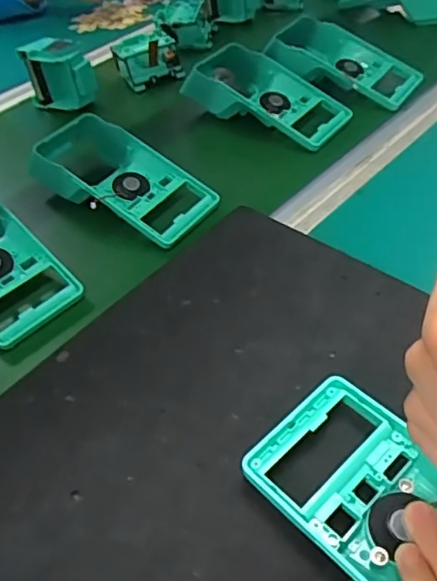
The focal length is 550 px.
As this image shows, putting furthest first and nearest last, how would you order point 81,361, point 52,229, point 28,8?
point 28,8 > point 52,229 > point 81,361

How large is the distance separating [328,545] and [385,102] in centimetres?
49.2

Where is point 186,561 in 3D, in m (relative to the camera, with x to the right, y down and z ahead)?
(-0.016, 0.134, 0.270)

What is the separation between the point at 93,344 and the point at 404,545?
22.2 centimetres

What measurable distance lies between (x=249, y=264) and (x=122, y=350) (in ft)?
0.372

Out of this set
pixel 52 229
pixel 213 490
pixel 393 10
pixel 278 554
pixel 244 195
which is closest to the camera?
pixel 278 554

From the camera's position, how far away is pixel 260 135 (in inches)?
23.42

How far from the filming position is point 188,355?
360 mm

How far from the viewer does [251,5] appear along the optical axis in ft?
2.612

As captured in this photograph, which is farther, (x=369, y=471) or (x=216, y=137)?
(x=216, y=137)

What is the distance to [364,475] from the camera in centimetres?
28.1

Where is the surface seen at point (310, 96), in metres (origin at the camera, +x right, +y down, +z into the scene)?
(0.102, -0.215, 0.606)

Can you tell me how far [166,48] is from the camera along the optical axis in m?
0.690

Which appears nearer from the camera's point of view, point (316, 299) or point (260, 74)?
point (316, 299)

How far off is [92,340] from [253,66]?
416 mm

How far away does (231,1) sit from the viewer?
800mm

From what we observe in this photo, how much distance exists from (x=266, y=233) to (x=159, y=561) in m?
0.249

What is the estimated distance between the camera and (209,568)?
0.268 m

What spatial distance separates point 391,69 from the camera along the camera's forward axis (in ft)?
2.104

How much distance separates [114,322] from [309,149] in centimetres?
29.9

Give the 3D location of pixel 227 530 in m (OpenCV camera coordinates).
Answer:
(0.005, 0.124, 0.281)

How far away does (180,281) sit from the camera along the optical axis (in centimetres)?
40.2

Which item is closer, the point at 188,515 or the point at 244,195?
the point at 188,515
